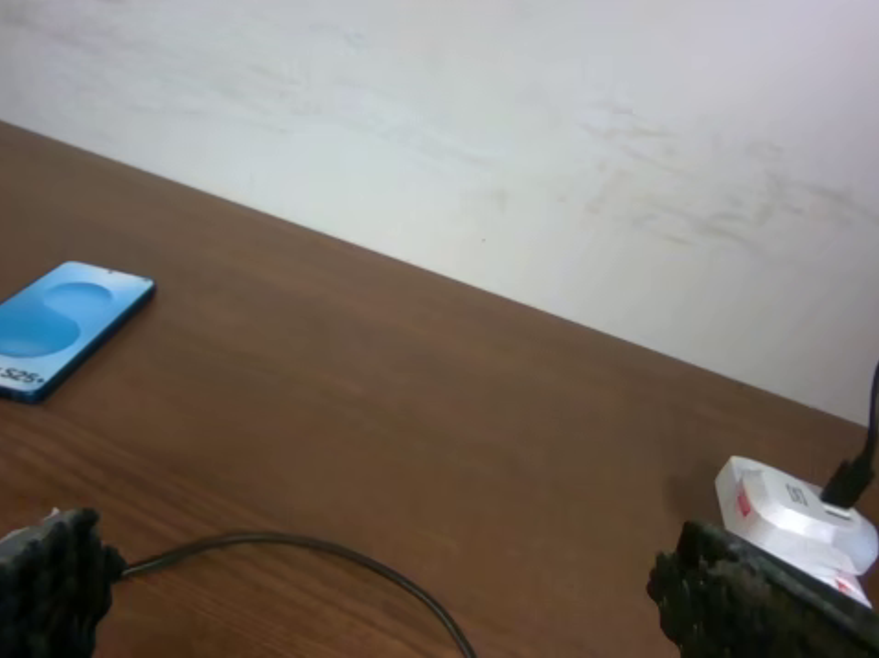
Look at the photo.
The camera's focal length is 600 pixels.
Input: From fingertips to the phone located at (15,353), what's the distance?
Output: 0.351 meters
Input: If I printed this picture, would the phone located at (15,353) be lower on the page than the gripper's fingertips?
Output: no
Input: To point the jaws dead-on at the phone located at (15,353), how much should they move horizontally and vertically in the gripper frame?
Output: left: 0.230 meters, then down: 0.094 meters
